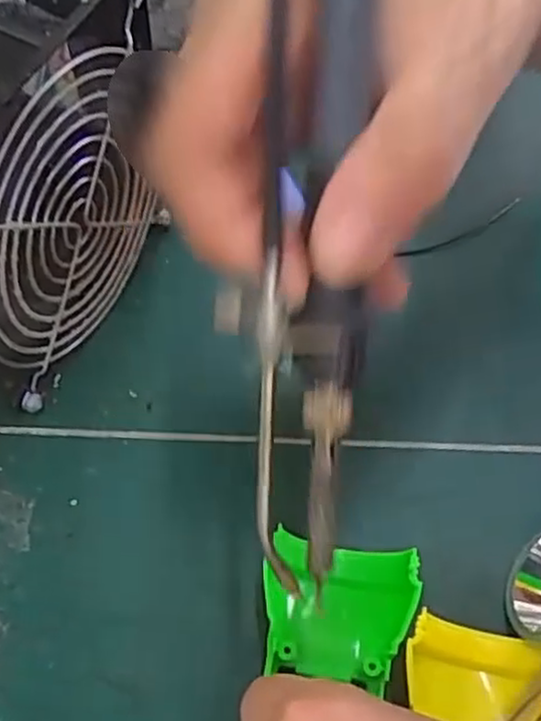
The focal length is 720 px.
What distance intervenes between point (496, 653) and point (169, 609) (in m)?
0.12

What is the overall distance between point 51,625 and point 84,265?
135 millimetres

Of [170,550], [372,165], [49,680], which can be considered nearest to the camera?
[372,165]

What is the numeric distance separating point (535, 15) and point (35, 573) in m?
0.23

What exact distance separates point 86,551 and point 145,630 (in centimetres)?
3.8

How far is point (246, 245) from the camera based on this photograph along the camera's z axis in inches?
6.79

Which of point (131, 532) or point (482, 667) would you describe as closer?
point (482, 667)

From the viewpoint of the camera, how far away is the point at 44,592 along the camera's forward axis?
25.3 centimetres

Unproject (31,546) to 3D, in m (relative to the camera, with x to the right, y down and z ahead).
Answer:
(-0.091, 0.071, 0.262)

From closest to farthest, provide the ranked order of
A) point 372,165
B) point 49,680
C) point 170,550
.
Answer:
point 372,165 → point 49,680 → point 170,550

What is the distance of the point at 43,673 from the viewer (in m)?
0.24

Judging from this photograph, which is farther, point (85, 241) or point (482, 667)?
point (85, 241)

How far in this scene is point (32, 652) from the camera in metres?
0.24

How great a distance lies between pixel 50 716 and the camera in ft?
0.75

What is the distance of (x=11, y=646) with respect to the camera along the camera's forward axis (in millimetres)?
242

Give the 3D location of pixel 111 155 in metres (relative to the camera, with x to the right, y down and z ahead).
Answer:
(-0.057, -0.071, 0.264)

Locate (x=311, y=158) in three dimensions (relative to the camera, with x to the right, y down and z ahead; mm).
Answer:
(9, -46, 177)

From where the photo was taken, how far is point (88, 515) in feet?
0.88

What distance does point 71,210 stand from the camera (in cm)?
25.8

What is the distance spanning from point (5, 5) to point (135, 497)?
16.9cm

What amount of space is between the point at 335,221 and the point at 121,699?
17.7 centimetres

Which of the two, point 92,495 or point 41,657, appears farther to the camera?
point 92,495

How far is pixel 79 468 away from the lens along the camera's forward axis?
27.9cm
